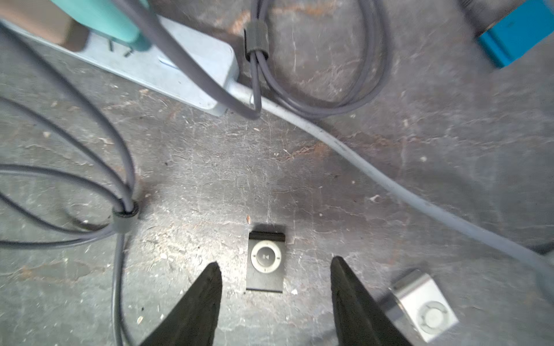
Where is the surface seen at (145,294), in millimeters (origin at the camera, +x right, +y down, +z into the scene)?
(-105, 98, 160)

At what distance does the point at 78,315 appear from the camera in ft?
0.532

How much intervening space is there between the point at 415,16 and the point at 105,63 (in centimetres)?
22.8

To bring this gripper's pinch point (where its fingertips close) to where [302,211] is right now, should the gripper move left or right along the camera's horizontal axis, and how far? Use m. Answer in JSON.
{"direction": "right", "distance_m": 0.023}

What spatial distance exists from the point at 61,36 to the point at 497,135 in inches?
12.05

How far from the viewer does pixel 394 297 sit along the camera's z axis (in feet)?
0.488

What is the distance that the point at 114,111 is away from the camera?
0.159 meters

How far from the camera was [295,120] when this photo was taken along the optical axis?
14.5cm

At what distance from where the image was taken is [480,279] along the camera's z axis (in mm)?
151

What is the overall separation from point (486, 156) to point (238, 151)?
193mm

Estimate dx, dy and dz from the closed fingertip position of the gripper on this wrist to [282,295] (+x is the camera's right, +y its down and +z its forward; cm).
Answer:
(0.7, 4.5, 6.1)

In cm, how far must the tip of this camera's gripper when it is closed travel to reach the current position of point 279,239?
5.1

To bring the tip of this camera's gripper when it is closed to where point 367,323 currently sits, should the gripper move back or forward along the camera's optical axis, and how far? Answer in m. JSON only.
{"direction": "back", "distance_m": 0.034}

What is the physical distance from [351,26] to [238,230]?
0.572 ft

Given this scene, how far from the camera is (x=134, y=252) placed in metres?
0.160

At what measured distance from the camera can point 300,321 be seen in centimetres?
15.6

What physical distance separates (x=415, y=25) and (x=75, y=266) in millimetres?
328

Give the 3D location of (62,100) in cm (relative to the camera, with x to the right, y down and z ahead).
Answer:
(-17.5, -5.2, 16.1)

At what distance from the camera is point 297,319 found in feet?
0.513

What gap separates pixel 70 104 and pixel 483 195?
33.9 centimetres

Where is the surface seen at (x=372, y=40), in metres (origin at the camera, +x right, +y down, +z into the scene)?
(0.076, -0.091, 0.148)

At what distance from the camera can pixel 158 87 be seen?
13.0cm
